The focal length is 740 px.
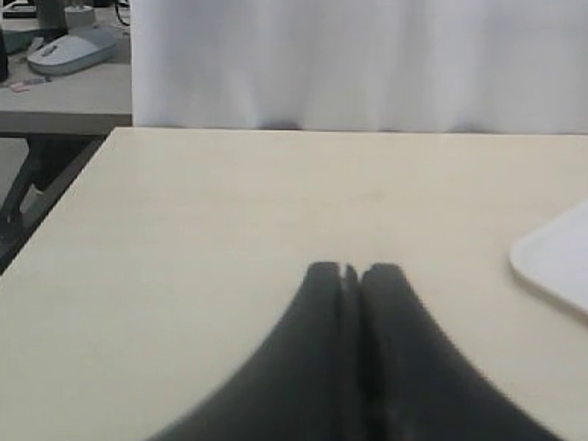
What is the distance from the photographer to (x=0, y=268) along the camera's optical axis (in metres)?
1.099

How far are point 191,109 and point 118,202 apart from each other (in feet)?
0.510

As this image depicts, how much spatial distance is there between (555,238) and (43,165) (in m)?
0.832

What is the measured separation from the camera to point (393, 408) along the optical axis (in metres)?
0.076

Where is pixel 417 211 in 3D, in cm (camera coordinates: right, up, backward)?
(9.7, 0.7, -58.5)

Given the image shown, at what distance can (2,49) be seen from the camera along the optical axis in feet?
3.036

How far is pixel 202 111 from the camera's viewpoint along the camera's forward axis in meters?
0.741

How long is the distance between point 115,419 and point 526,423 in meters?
0.368

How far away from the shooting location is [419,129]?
71.8 cm

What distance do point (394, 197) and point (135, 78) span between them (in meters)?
0.290

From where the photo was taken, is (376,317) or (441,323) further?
(441,323)

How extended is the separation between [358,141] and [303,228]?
16.5 cm

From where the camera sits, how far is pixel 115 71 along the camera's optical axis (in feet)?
3.123

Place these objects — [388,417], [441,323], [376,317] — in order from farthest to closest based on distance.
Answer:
[441,323] → [376,317] → [388,417]

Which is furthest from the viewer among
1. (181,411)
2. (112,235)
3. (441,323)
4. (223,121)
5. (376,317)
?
(223,121)

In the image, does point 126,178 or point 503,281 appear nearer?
point 503,281

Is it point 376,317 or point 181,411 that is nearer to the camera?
point 376,317

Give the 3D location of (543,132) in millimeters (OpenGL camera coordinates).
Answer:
(242, 84, -702)

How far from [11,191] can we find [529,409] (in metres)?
0.929

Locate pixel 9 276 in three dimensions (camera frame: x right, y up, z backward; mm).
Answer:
(-191, -37, -538)

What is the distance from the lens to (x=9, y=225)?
1.155m

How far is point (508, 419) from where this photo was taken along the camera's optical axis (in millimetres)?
74

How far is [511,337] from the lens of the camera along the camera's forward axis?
449 mm
